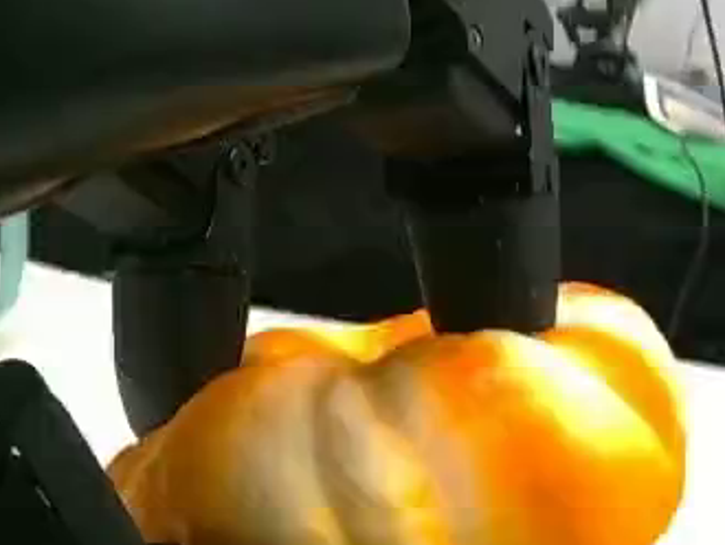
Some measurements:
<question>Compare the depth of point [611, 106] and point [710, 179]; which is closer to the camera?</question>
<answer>Point [710, 179], it seems.</answer>
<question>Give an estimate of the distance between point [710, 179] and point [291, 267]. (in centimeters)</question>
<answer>Looks like 38.4 centimeters.</answer>
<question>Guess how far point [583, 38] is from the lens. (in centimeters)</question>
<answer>The depth is 123.2 centimeters.</answer>
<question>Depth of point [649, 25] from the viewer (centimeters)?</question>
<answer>Estimated at 188.7 centimeters.</answer>
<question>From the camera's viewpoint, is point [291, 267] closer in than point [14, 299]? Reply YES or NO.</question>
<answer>NO.</answer>
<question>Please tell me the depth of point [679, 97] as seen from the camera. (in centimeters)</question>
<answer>Somewhere near 110.7 centimeters.</answer>
